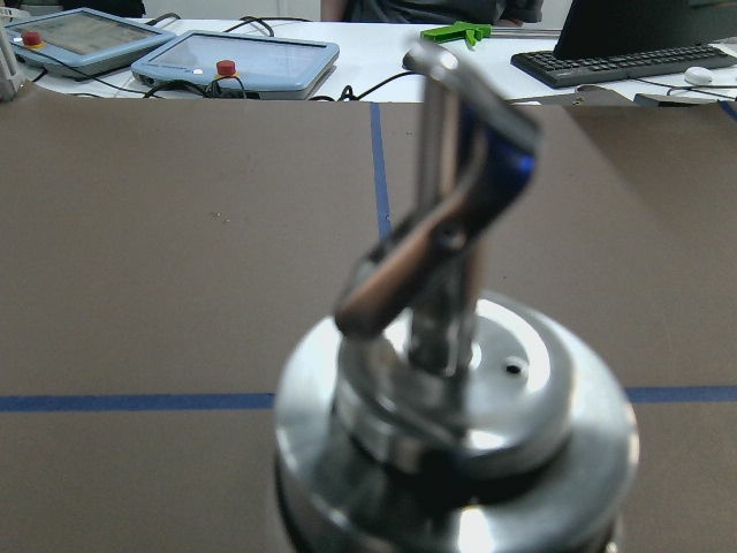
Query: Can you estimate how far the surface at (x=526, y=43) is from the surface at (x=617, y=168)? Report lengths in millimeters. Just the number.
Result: 728
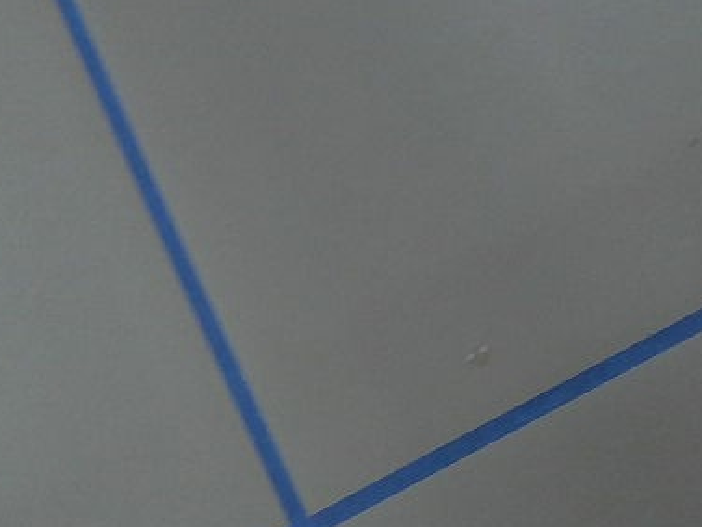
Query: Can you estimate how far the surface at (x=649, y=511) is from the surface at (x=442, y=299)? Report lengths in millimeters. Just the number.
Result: 142
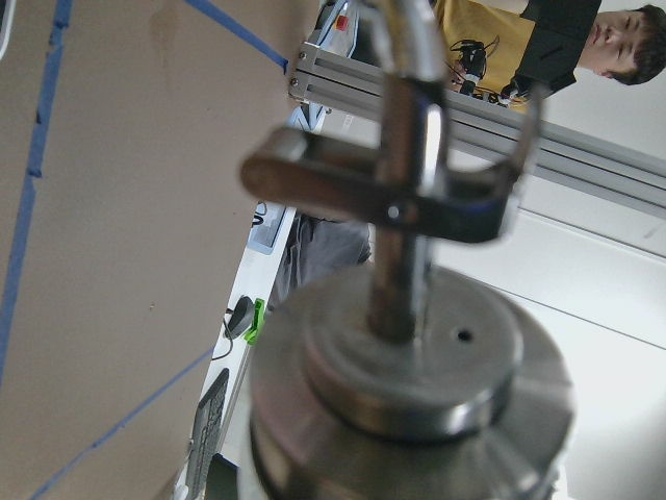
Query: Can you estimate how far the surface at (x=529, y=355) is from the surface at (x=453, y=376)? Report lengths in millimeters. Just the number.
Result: 28
